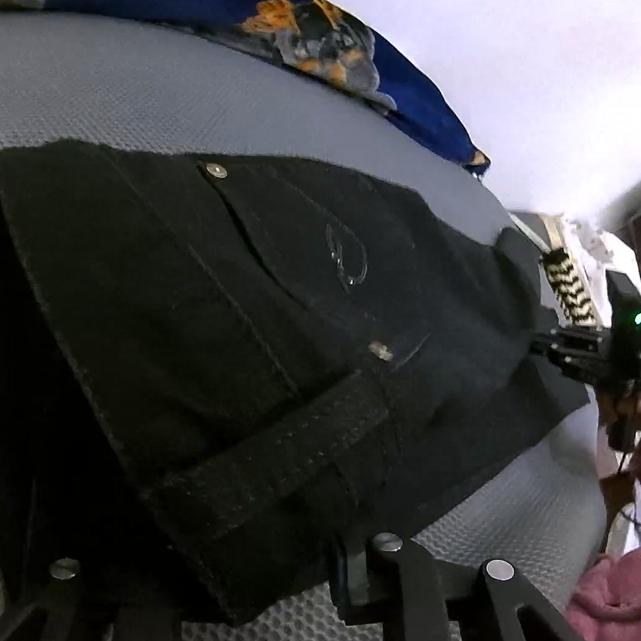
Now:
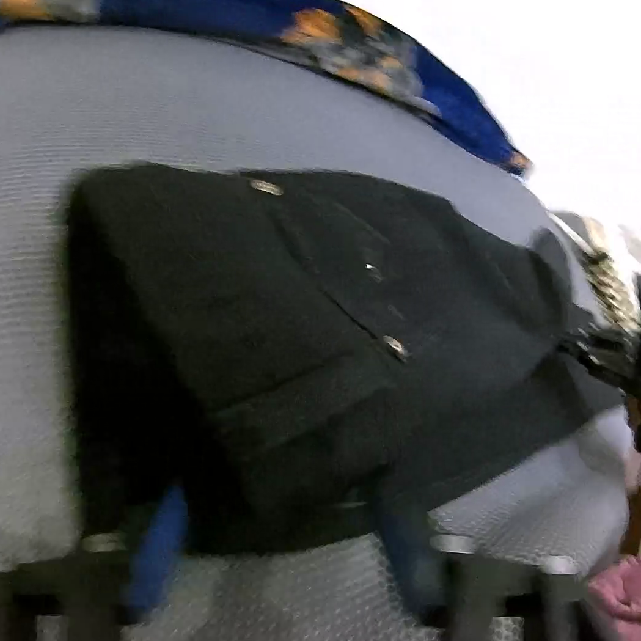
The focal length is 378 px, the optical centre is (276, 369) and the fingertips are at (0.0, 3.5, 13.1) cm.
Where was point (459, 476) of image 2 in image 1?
[442, 492]
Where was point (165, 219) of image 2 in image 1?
[96, 206]
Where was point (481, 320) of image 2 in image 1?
[459, 325]
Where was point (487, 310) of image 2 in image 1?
[463, 314]
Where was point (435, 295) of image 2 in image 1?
[411, 298]
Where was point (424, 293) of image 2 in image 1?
[400, 295]
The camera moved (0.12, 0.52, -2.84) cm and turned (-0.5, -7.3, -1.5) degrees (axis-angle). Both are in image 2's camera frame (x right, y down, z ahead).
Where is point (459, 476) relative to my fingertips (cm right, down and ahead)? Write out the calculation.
In image 1: (442, 492)
Lens distortion: too large to triangulate
Depth ~ 22.7 cm
Right of the camera ~ 12.4 cm
Down from the camera ~ 7.2 cm
Offset = (right, down, depth) - fingertips = (12.4, 7.2, 22.7) - (0.0, 3.5, 13.1) = (12.4, 3.7, 9.6) cm
Between the fingers? no
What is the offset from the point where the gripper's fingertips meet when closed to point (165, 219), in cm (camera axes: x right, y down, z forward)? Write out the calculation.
In image 1: (96, 206)
Lens distortion: too large to triangulate
Depth ~ 13.7 cm
Right of the camera ~ -4.4 cm
Down from the camera ~ -6.0 cm
Offset = (right, down, depth) - fingertips = (-4.4, -6.0, 13.7) - (0.0, 3.5, 13.1) = (-4.4, -9.5, 0.6) cm
Between the fingers? no
